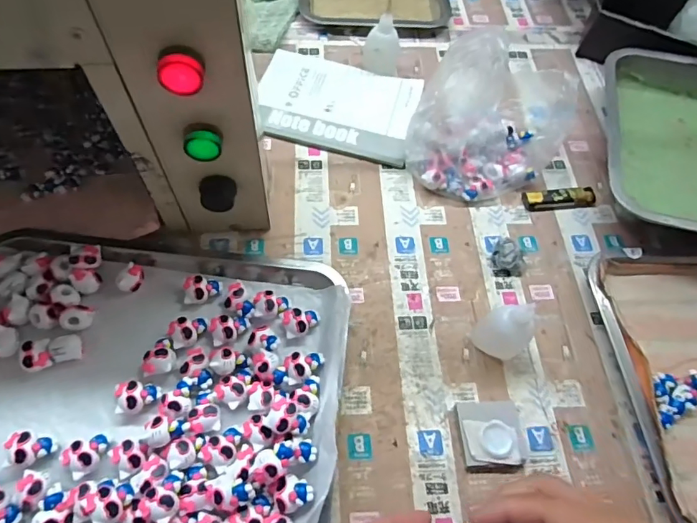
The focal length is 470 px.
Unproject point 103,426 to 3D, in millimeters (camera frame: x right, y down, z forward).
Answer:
(-197, 131, 379)

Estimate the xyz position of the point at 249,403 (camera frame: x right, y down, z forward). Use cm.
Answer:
(-8.1, 11.3, 38.3)

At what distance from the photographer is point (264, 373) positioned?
1.294 feet

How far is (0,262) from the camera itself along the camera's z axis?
42.3cm

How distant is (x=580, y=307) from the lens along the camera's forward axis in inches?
18.44

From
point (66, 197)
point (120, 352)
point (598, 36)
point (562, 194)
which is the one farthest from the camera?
point (598, 36)

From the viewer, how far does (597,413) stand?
42.1 centimetres

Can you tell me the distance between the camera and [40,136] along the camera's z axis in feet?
1.596

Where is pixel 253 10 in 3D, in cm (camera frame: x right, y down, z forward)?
(-13.1, -34.3, 62.2)

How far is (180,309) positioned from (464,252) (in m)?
0.286

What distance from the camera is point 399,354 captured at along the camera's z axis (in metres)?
0.435

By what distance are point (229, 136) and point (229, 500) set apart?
26.7 centimetres

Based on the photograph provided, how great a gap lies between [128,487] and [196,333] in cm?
12.3

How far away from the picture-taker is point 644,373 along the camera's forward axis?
0.420 metres

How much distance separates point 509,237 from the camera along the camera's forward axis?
0.496 meters

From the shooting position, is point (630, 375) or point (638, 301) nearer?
point (630, 375)

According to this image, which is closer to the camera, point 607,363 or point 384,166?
point 607,363

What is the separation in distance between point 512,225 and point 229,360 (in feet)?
1.063

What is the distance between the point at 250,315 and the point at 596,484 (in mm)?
322

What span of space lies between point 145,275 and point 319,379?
19.3cm

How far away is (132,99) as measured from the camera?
1.030 ft

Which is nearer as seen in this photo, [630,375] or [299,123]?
[630,375]

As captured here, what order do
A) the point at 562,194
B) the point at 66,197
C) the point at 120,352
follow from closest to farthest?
the point at 120,352 < the point at 66,197 < the point at 562,194
